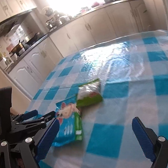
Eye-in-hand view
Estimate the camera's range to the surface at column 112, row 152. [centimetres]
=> 11.9 cm.
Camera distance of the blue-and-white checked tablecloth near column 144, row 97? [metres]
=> 0.157 m.
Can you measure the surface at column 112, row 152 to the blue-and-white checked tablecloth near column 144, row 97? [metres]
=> 0.111 m.
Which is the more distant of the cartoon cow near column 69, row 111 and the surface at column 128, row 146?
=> The cartoon cow near column 69, row 111.
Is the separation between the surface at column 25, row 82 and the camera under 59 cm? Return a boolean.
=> False
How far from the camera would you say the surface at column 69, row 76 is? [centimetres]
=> 35.4 cm.
